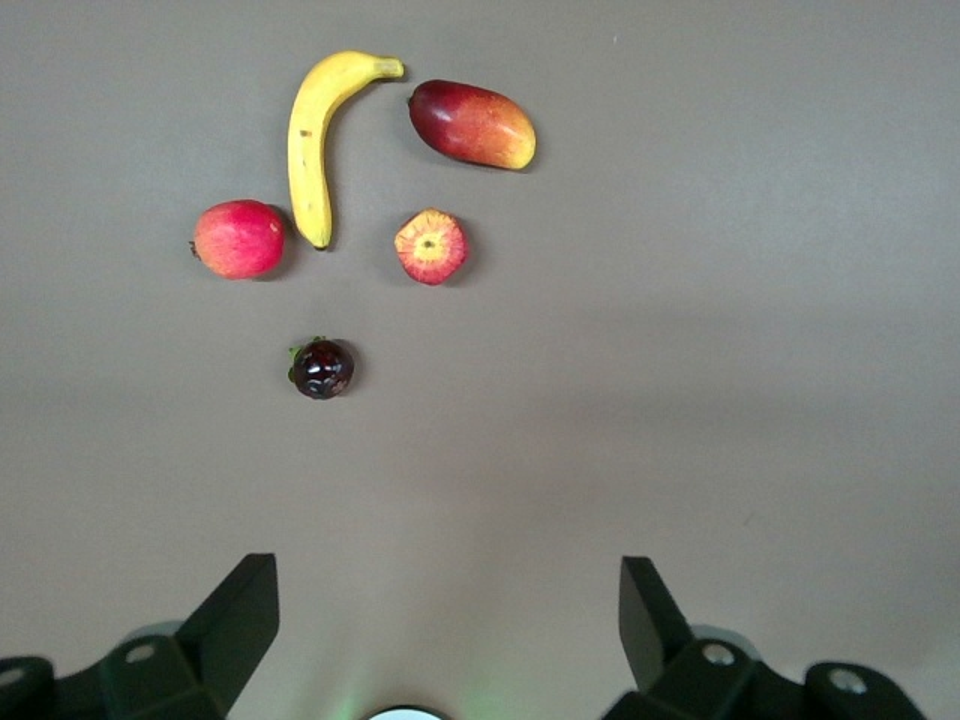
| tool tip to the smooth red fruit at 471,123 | 17.6 inches |
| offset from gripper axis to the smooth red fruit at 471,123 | left by 0.1 inches and up by 9.7 inches |
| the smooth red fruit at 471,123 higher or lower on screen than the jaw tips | higher |
